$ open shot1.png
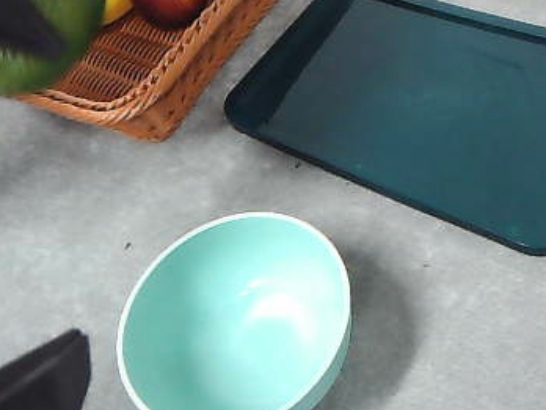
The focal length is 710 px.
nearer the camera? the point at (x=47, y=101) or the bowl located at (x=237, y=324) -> bowl located at (x=237, y=324)
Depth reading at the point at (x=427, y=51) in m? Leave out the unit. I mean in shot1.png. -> 0.491
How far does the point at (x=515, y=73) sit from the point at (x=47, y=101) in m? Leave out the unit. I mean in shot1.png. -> 0.315
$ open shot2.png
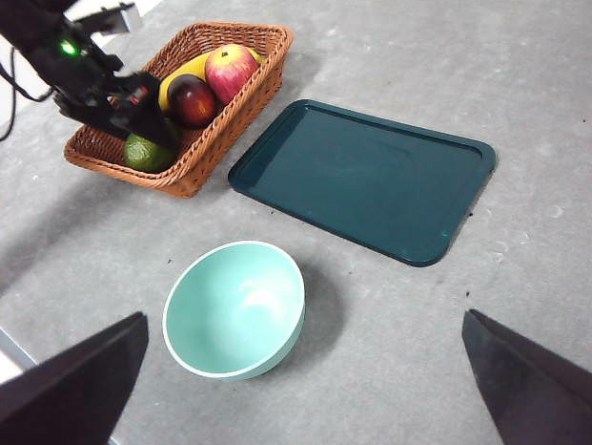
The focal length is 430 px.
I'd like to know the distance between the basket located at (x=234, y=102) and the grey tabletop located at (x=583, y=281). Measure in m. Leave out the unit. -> 0.394
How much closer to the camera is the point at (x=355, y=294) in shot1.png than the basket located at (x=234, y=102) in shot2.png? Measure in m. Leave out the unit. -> 0.103
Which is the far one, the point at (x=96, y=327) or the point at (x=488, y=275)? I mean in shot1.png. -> point at (x=96, y=327)
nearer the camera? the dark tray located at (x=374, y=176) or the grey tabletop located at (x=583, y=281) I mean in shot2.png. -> grey tabletop
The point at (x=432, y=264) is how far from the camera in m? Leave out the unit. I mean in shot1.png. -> 0.398
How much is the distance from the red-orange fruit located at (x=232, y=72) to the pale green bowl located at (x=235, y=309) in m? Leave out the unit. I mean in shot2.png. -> 0.302
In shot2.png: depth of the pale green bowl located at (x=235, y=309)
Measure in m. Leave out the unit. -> 0.403
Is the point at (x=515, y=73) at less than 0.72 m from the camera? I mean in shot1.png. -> Yes
